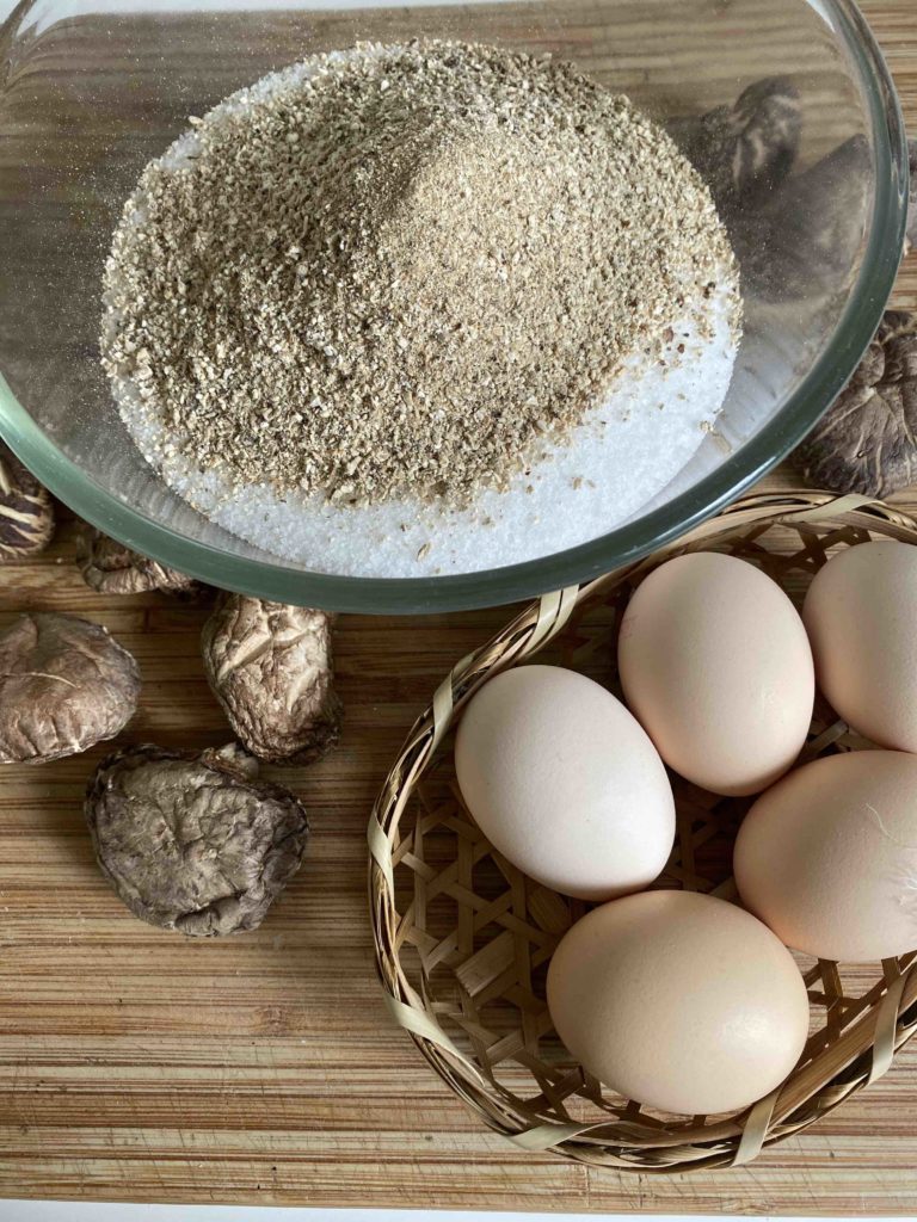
By my estimate, the egg at 677,1001 is thirty centimetres from the camera.
The distance separating the egg at 677,1001 and the mound of ground mushroom powder at 419,310 is roughly fifteen centimetres.
From the viewpoint of this photo, the dried shiitake mushroom at 194,837 is thirty-four centimetres away.
From where the picture was taken, the mound of ground mushroom powder is about thirty centimetres away.
Looking through the camera, pixel 911,677 is about thirty-one centimetres away.
Along the camera's viewing axis, pixel 170,952 is thirty-six centimetres out.
In the real scene, pixel 911,677 and the dried shiitake mushroom at 194,837 are separated by seventeen centimetres, point to point.
The distance from the camera to pixel 849,228 is thirty-one centimetres.
